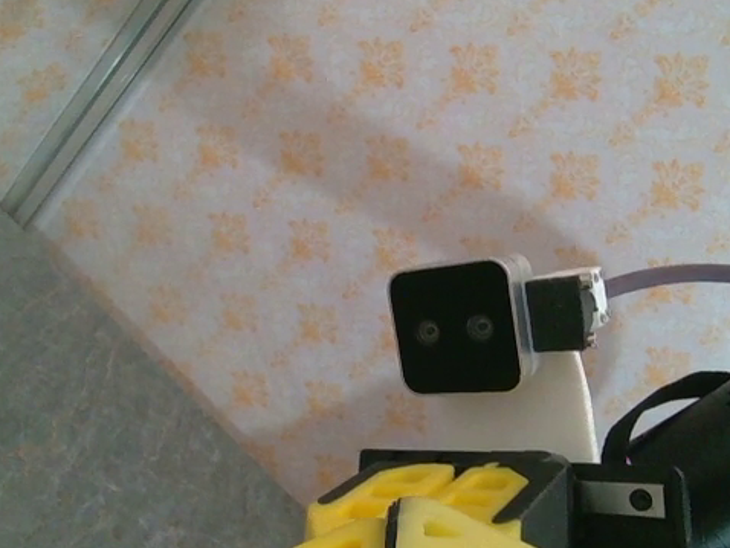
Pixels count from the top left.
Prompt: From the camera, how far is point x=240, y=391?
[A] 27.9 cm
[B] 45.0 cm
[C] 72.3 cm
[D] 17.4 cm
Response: C

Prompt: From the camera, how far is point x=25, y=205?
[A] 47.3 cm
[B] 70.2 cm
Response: B

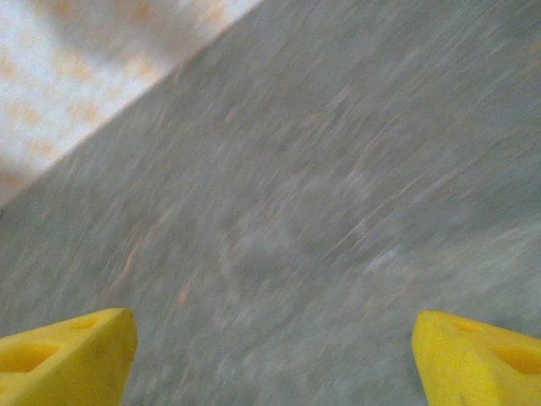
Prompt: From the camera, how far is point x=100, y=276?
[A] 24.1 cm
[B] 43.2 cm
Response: B

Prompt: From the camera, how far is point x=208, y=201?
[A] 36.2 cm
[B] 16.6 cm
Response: A

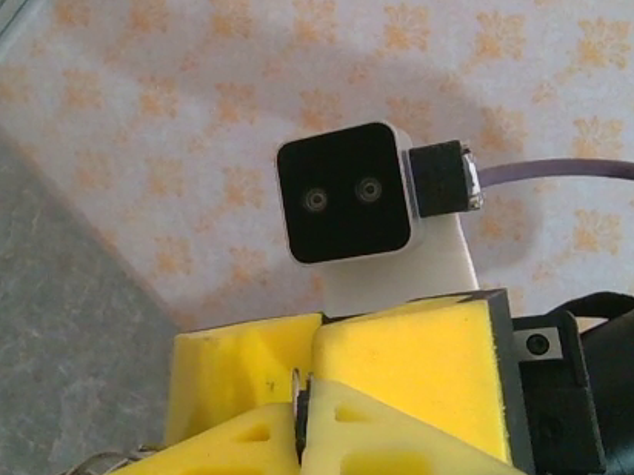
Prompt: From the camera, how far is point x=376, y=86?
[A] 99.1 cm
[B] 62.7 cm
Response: B

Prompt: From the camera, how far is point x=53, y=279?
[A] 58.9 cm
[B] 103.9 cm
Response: A

